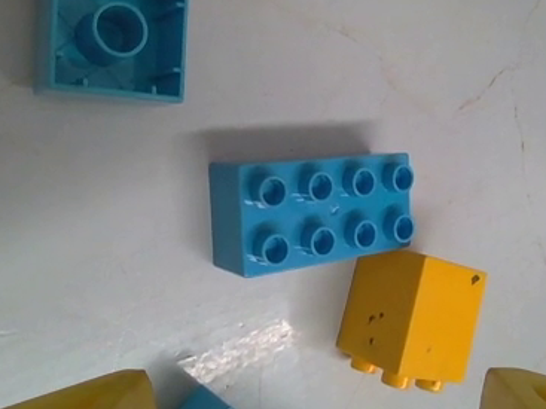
Taking image rows numbered from the top, is the row of the blue oblong eight-stud brick @ (310, 213) minus the row of the blue square brick @ (113, 24) negative or positive?
positive
From the camera's spot, on which side of the blue oblong eight-stud brick @ (310, 213) should I tell someone to look for the yellow-orange cube-shaped brick @ (411, 317), left or right?
right
Sliding the blue oblong eight-stud brick @ (310, 213) straight sideways in the image until it meets the yellow-orange cube-shaped brick @ (411, 317), which direction would it travel: left or right?
right
In a coordinate system for this image where y increases upward, would the blue square brick @ (113, 24) get a lower y value than the yellow-orange cube-shaped brick @ (411, 317)?
no
Which direction in the picture, left or right, would the blue square brick @ (113, 24) travel if it were pushed directly away from the gripper?
left
